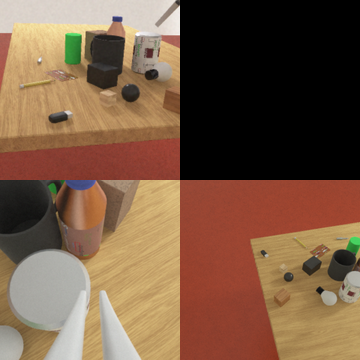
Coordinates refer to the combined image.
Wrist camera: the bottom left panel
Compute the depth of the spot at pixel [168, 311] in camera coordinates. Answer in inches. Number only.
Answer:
10.5
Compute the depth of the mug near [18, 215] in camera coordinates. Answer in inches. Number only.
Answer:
11.4
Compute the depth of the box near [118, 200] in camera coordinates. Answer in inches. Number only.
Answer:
9.5
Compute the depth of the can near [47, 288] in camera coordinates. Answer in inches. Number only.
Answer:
6.4
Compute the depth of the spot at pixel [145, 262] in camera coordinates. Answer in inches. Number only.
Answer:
11.5
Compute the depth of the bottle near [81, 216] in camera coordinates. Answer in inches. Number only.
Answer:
7.5
